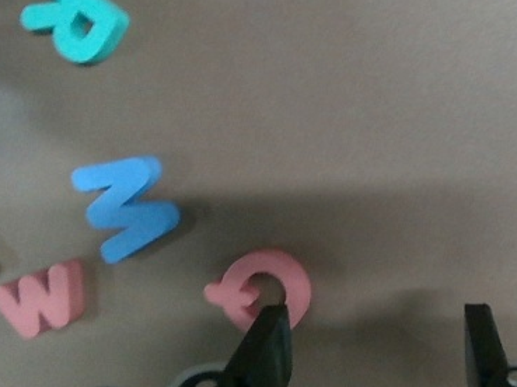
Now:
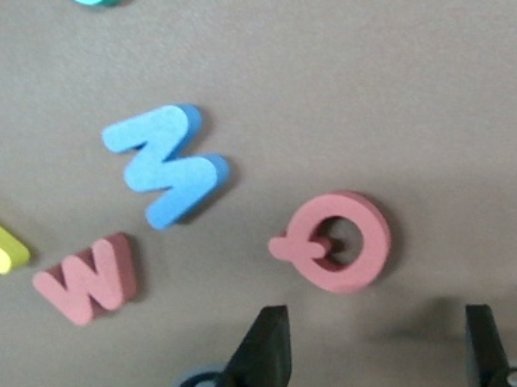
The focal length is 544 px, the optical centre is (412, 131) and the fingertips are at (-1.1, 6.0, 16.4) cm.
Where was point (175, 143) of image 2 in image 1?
[136, 191]
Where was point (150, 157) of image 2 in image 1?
[112, 200]
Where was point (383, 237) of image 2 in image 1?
[305, 287]
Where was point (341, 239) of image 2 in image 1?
[269, 290]
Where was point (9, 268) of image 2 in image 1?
out of view
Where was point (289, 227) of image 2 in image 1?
[224, 276]
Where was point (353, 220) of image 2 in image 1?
[278, 277]
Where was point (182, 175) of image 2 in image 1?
[137, 219]
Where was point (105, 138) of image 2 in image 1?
[74, 177]
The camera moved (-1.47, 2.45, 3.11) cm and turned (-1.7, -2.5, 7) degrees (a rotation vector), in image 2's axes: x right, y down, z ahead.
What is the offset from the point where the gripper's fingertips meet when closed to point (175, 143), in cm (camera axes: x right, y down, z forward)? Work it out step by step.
In image 1: (136, 191)
Lens distortion: small
Without the rotation = (136, 191) rotated by (1.7, 2.5, -7) degrees = (174, 205)
Disparity in y = 205 − 143 = 62 px
Pixels from centre = 205 − 131 = 74 px
Depth = (focal length × move down − pixels from centre × move ahead) ÷ disparity = (544 × 2.45 − 74 × 3.11) ÷ 62 = (1332.8 − 230.14) ÷ 62 = 1102.66 ÷ 62 = 17.8 cm
Right of the camera = (x − centre x) × depth ÷ focal length = (175 − 412) × 17.8 ÷ 544 = -7.8 cm
Down from the camera = (y − centre y) × depth ÷ focal length = (143 − 131) × 17.8 ÷ 544 = 0.4 cm
Offset = (right, down, depth) − fingertips = (-7.8, 0.4, 17.8) − (-1.1, 6.0, 16.4) = (-6.7, -5.6, 1.4) cm
Would closing now pinch that exact spot? no
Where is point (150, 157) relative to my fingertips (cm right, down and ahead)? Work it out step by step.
In image 1: (112, 200)
Lens distortion: small
Without the rotation = (112, 200) rotated by (1.7, 2.5, -7) degrees = (153, 216)
Disparity in y = 216 − 157 = 59 px
Pixels from centre = 216 − 131 = 85 px
Depth = (focal length × move down − pixels from centre × move ahead) ÷ disparity = (544 × 2.45 − 85 × 3.11) ÷ 59 = (1332.8 − 264.35) ÷ 59 = 1068.45 ÷ 59 = 18.1 cm
Right of the camera = (x − centre x) × depth ÷ focal length = (150 − 412) × 18.1 ÷ 544 = -8.7 cm
Down from the camera = (y − centre y) × depth ÷ focal length = (157 − 131) × 18.1 ÷ 544 = 0.9 cm
Offset = (right, down, depth) − fingertips = (-8.7, 0.9, 18.1) − (-1.1, 6.0, 16.4) = (-7.6, -5.1, 1.7) cm
Would closing now pinch that exact spot? no
